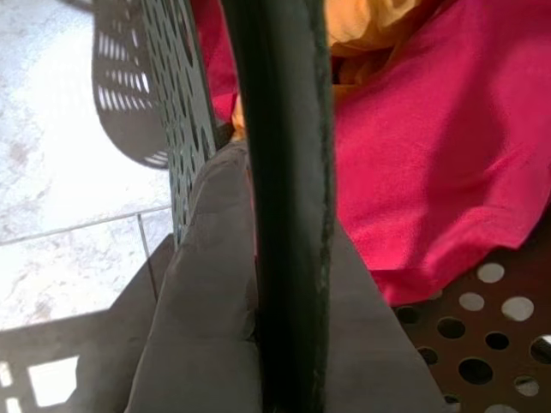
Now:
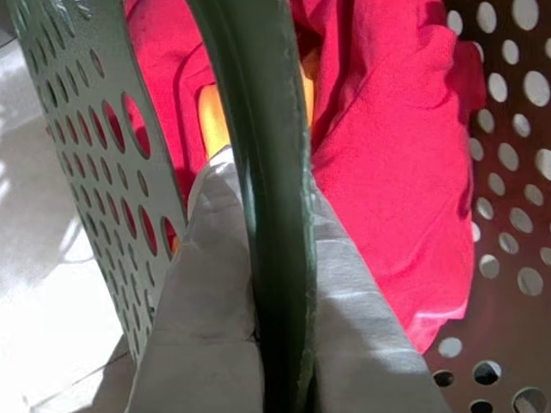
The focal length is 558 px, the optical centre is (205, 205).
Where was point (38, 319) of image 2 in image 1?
[4, 240]
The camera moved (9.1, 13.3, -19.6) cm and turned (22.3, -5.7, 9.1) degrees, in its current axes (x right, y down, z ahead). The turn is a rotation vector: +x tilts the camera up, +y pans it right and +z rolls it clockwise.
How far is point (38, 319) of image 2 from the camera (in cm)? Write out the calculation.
In image 1: (4, 240)
Lens distortion: small
With the camera's turn undone = (4, 240) rotated by (-22.3, 5.7, -9.1) degrees = (72, 502)
Parallax in y = 502 - 319 = 183 px
Pixels from centre = 502 - 205 = 297 px
Depth = (focal length * move down - pixels from centre * move ahead) / parallax = (558 * 13.3 - 297 * (-19.6)) / 183 = (7421.4 - (-5821.2)) / 183 = 13242.6 / 183 = 72.4 cm
